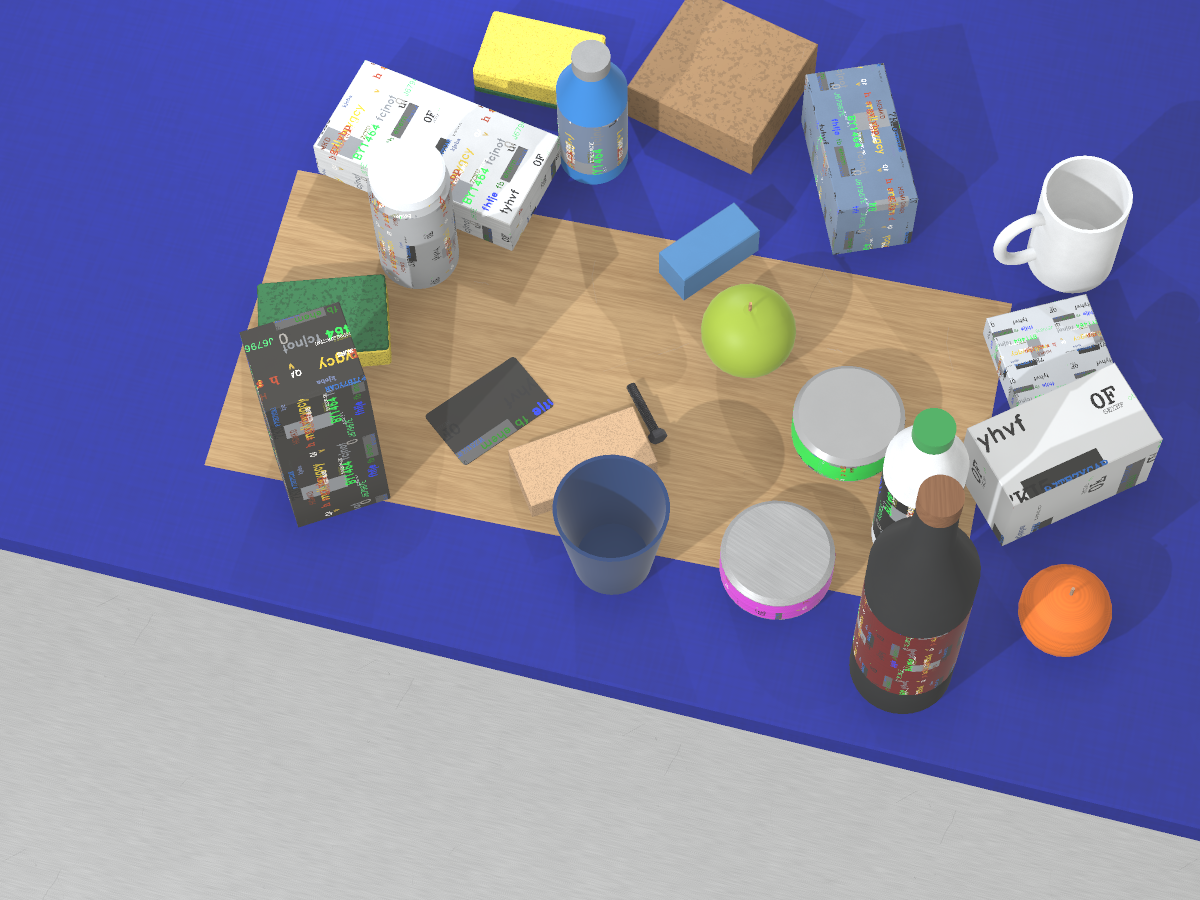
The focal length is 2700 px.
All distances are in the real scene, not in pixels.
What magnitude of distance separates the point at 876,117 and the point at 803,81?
3.90 inches

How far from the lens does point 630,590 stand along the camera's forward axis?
2016 mm

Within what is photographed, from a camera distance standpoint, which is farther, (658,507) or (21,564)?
(21,564)

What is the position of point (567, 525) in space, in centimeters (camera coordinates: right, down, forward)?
(-2.4, 5.6, 198.7)

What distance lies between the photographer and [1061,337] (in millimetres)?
2073

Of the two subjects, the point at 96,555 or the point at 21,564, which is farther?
the point at 21,564

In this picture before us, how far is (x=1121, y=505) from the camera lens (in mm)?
2041

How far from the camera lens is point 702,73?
2.162m

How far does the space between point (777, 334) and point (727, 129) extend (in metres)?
0.195

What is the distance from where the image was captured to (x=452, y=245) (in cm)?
209.9

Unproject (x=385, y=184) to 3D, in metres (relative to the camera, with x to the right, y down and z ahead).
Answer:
(-0.160, -0.199, 2.016)

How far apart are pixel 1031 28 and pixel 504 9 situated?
1.433ft

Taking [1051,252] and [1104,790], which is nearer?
[1104,790]

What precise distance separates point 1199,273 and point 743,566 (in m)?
0.453

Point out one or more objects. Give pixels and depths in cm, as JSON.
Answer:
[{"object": "bolt", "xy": [646, 415], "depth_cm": 206.9}]

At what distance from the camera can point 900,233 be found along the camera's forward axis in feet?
6.971

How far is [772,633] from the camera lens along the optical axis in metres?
2.001

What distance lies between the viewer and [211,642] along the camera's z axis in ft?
9.538
